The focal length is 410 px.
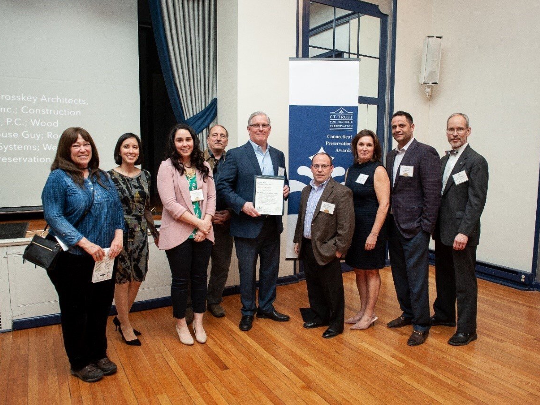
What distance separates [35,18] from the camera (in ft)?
12.5

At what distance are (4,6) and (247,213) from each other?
2.91m

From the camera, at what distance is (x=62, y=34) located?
3.91 m

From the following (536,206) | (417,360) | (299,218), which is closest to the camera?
(417,360)

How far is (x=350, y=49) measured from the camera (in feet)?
16.2

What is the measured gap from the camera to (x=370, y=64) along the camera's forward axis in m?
5.10

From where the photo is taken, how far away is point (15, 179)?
3904mm

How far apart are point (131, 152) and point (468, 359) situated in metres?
2.66

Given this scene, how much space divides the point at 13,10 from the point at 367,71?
379 centimetres

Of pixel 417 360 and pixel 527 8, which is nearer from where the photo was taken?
pixel 417 360

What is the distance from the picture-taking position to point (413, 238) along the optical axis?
298 cm

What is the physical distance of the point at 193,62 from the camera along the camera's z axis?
4293 millimetres

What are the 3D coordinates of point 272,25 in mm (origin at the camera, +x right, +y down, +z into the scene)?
(22, -1796, 4161)

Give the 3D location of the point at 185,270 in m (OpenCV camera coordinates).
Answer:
(-0.59, 0.47, 2.88)

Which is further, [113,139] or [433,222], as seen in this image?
[113,139]

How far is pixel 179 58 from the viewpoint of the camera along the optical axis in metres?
4.21

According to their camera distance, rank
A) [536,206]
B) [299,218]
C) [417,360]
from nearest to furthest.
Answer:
[417,360] → [299,218] → [536,206]

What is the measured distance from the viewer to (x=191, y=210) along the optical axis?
2.85 meters

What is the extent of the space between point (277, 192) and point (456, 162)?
4.29 feet

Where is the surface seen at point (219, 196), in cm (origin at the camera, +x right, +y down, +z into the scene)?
(-40, -5, 324)

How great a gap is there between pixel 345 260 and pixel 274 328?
30.7 inches

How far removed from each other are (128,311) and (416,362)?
2.03 metres
